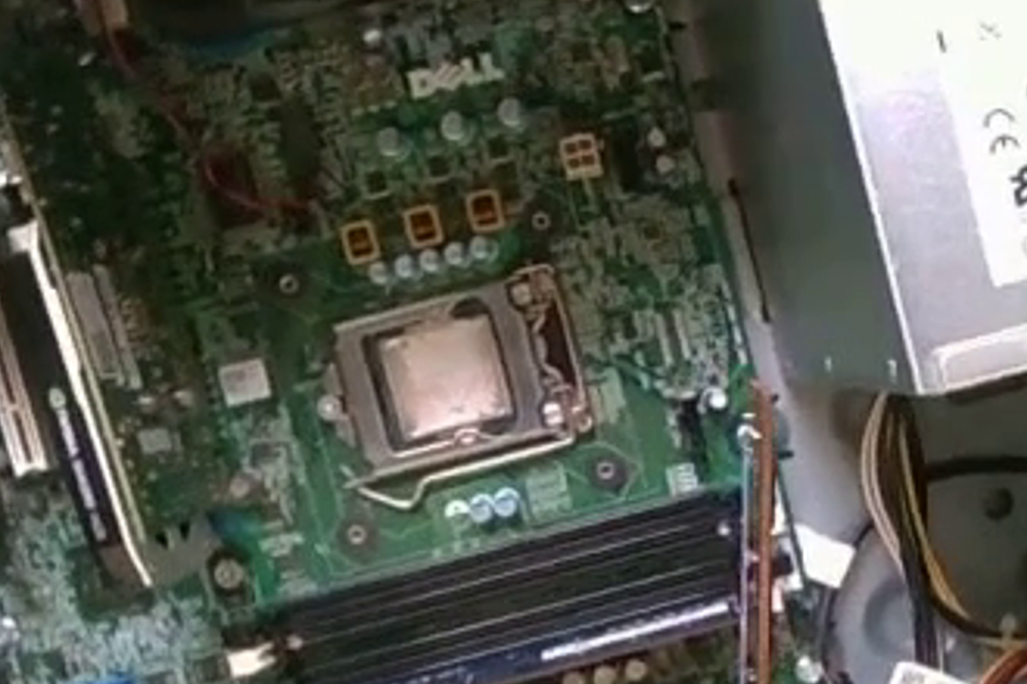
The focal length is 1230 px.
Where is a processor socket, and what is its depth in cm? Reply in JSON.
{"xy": [462, 380], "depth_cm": 35.4}
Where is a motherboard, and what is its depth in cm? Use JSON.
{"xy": [312, 352], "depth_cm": 35.6}
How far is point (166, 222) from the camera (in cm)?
35.2
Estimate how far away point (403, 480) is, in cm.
35.9
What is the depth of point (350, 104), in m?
0.353
